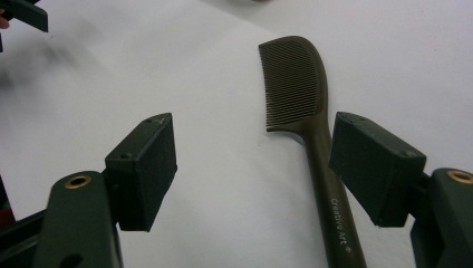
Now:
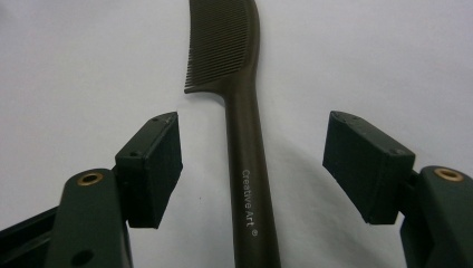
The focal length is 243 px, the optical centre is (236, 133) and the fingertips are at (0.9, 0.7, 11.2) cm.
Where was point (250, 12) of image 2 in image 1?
[317, 63]
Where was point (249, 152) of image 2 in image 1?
[334, 184]
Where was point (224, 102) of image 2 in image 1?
[303, 141]
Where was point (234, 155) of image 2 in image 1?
[320, 187]
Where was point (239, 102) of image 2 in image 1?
[318, 142]
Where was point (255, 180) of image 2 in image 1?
[341, 206]
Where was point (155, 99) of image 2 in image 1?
[239, 135]
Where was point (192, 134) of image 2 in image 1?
[275, 166]
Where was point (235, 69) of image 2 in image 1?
[310, 113]
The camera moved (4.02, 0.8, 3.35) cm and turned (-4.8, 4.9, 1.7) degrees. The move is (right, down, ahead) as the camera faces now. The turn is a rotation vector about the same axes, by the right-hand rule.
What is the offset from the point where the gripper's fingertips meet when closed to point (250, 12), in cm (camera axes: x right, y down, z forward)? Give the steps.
Match in image 1: (317, 63)
Lens distortion: small
Corrected for the turn = (317, 63) rotated by (4.8, -4.9, -1.7) degrees = (294, 40)
Parallax in x = 294 - 250 = 44 px
Pixels from centre = 294 - 236 = 58 px
Depth = (focal length × move right - pixels from centre × move ahead) / parallax = (243 × 4.02 - 58 × 3.35) / 44 = (976.86 - 194.3) / 44 = 782.56 / 44 = 17.8 cm
Right of the camera = (x - centre x) × depth / focal length = (250 - 236) × 17.8 / 243 = 1.0 cm
Down from the camera = (y - centre y) × depth / focal length = (12 - 133) × 17.8 / 243 = -8.9 cm
From the fingertips = (right, down, depth) - fingertips = (1.0, -8.9, 17.8) - (0.9, 0.7, 11.2) = (0.1, -9.6, 6.6) cm
If I closed now, would that point be between the fingertips? no
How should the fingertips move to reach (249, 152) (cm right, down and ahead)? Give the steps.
Match in image 1: (334, 184)
Lens distortion: small
Corrected for the turn = (334, 184) rotated by (4.8, -4.9, -1.7) degrees = (311, 159)
Parallax in x = 311 - 249 = 62 px
Pixels from centre = 311 - 236 = 75 px
Depth = (focal length × move right - pixels from centre × move ahead) / parallax = (243 × 4.02 - 75 × 3.35) / 62 = (976.86 - 251.25) / 62 = 725.61 / 62 = 11.7 cm
Right of the camera = (x - centre x) × depth / focal length = (249 - 236) × 11.7 / 243 = 0.6 cm
Down from the camera = (y - centre y) × depth / focal length = (152 - 133) × 11.7 / 243 = 0.9 cm
From the fingertips = (right, down, depth) - fingertips = (0.6, 0.9, 11.7) - (0.9, 0.7, 11.2) = (-0.3, 0.2, 0.5) cm
If I closed now, would that point be between the fingertips? yes
